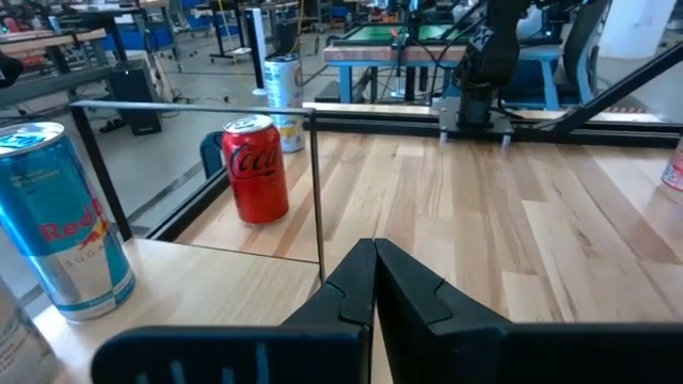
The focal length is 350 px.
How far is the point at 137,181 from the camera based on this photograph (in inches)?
95.76

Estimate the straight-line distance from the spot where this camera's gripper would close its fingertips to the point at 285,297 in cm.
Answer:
17.8

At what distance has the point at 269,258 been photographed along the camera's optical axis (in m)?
0.31

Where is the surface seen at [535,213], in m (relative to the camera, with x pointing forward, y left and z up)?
(0.425, -0.236, -0.023)

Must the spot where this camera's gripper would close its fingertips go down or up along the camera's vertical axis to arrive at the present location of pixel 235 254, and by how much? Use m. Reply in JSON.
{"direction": "down", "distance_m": 0.035}

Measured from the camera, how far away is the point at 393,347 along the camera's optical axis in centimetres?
8.2

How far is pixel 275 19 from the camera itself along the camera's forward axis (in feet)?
15.29

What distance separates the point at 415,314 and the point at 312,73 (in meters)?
4.88

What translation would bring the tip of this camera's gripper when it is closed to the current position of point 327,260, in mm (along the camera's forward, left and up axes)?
(260, 28, -51)

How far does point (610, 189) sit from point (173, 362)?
57.5cm

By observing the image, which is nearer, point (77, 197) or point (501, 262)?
point (77, 197)

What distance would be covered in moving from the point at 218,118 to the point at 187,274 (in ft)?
11.54

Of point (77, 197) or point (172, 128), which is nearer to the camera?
point (77, 197)

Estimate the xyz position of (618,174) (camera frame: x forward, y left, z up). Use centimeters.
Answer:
(50.2, -40.3, 3.1)

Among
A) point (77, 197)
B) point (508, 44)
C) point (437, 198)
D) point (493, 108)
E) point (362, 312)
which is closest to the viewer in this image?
point (362, 312)

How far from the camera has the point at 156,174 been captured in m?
2.52

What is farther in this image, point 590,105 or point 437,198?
point 590,105

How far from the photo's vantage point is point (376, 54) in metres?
1.59

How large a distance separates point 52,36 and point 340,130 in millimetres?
3516

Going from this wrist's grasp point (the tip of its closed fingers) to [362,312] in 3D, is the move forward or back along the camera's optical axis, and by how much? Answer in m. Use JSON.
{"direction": "back", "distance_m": 0.048}

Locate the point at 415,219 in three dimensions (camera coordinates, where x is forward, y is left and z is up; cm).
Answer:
(42.7, -8.9, -2.9)

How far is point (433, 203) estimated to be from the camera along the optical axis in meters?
0.46

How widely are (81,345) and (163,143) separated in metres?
3.19

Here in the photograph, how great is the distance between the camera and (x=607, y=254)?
0.36 meters

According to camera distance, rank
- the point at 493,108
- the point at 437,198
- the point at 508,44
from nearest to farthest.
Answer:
the point at 437,198 < the point at 508,44 < the point at 493,108

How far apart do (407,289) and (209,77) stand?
540.7cm

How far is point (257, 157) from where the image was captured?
14.91 inches
